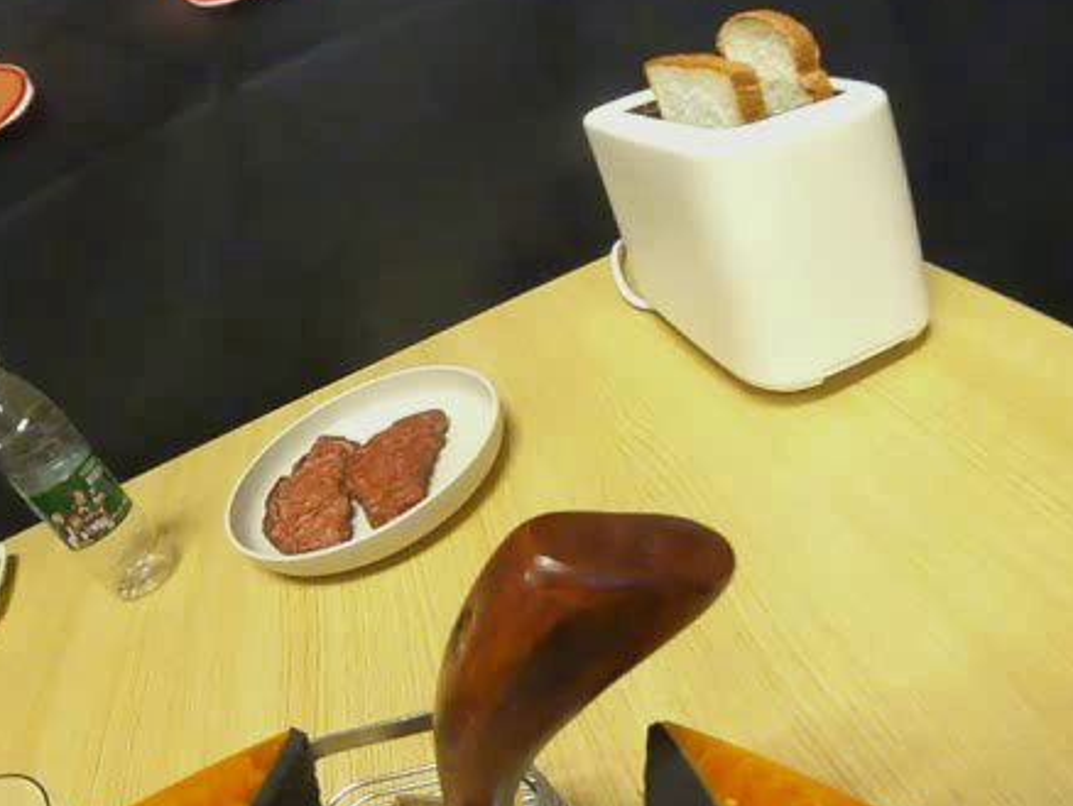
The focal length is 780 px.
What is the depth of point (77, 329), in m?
0.652
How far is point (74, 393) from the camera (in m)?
0.682
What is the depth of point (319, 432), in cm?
57.8
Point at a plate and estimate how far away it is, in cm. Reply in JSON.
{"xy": [442, 385], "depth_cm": 55.2}
